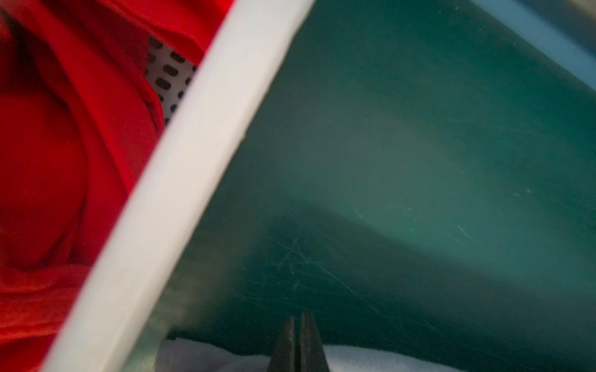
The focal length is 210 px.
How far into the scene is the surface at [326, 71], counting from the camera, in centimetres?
It's about 15.2 centimetres away.

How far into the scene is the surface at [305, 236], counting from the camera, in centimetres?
It's about 15.1 centimetres away.

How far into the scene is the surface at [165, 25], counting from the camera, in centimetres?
It's about 9.3 centimetres away.

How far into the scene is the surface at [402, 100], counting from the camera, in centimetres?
It's about 15.6 centimetres away.

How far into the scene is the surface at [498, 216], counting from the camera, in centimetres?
It's about 16.1 centimetres away.

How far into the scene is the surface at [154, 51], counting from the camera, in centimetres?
It's about 12.8 centimetres away.

